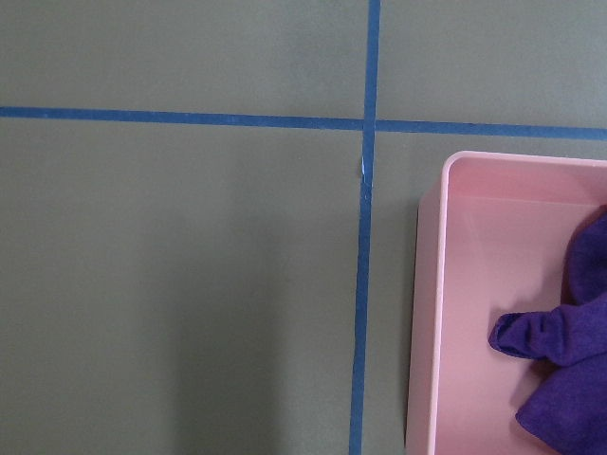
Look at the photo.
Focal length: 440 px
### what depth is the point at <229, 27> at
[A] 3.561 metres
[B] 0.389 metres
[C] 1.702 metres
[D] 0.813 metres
B

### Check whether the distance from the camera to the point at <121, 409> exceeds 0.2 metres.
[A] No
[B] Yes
B

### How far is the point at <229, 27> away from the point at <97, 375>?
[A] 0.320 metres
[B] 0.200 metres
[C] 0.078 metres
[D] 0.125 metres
A

